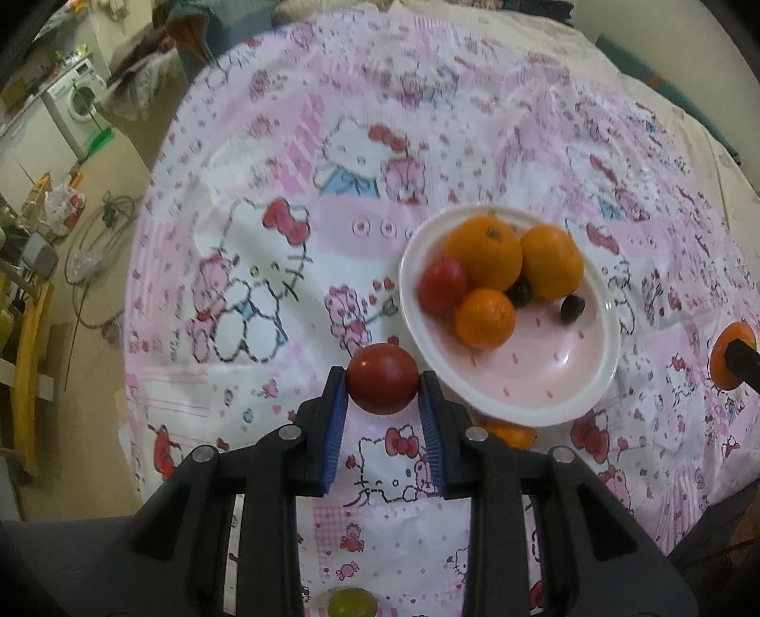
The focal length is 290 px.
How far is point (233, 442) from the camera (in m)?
0.150
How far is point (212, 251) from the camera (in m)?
0.204
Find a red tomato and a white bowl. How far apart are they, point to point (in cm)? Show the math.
Red tomato: at (383, 380), depth ≈ 11.0 cm
White bowl: at (561, 408), depth ≈ 16.3 cm
Gap across the image ≈ 12.8 cm
Depth gap = 16.3 - 11.0 = 5.3 cm
Total distance = √(gap across the image² + depth gap²) = √(12.8² + 5.3²) = 13.9 cm
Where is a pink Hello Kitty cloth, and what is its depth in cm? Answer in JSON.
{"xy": [266, 266], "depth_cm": 20.2}
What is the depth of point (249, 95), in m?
0.278
